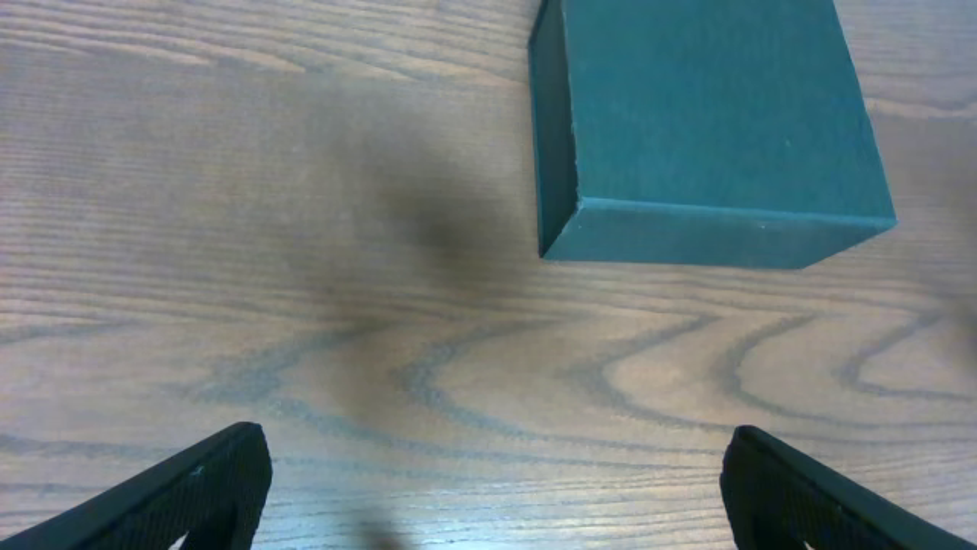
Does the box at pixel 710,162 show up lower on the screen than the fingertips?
No.
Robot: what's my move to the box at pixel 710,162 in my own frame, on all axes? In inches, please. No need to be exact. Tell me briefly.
Shift 5 inches to the right, 0 inches up and 8 inches forward.
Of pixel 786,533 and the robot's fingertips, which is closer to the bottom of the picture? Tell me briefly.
Pixel 786,533 is closer to the bottom edge than the robot's fingertips.
